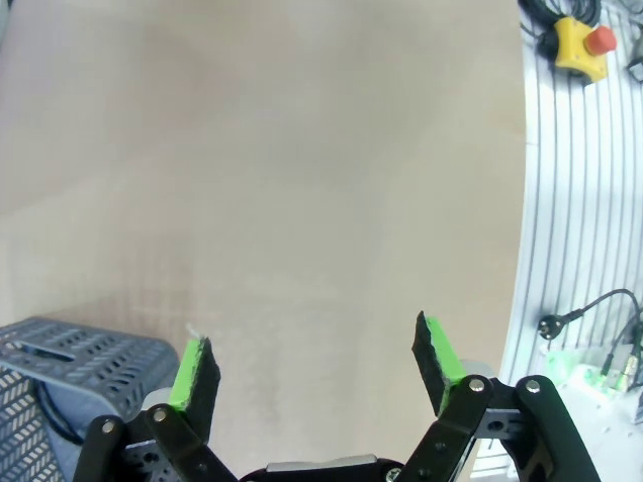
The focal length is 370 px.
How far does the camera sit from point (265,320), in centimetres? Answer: 30.8
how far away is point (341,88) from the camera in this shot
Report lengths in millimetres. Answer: 288
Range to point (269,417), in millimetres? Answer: 318
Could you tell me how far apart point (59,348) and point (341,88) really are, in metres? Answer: 0.324
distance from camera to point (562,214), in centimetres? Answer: 44.1
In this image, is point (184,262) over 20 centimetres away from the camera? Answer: yes
